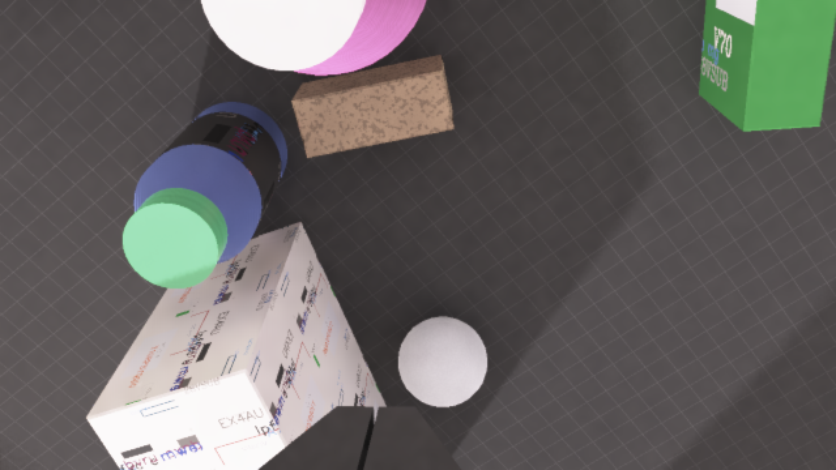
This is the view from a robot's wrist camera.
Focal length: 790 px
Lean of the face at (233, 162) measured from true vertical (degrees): 1 degree
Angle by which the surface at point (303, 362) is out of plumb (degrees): 0 degrees
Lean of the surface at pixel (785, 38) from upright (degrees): 90 degrees
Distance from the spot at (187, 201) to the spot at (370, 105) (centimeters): 8.2 centimeters
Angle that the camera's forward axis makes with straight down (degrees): 25 degrees
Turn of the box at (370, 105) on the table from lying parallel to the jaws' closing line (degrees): 11 degrees
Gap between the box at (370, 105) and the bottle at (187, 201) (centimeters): 1.4 centimeters
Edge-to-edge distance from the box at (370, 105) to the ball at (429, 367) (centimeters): 8.8 centimeters
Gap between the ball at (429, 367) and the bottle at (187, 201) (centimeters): 8.6 centimeters
